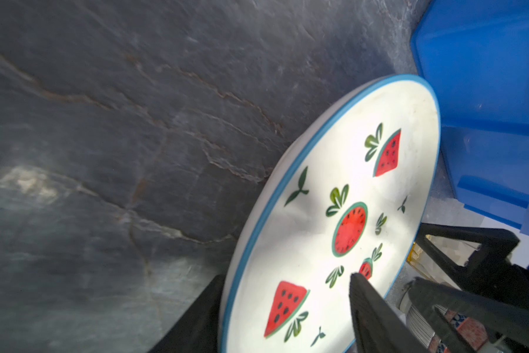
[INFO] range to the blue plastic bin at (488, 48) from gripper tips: 18.8 cm
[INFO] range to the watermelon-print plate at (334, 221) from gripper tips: 5.3 cm
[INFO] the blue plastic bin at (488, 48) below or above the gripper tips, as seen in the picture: above
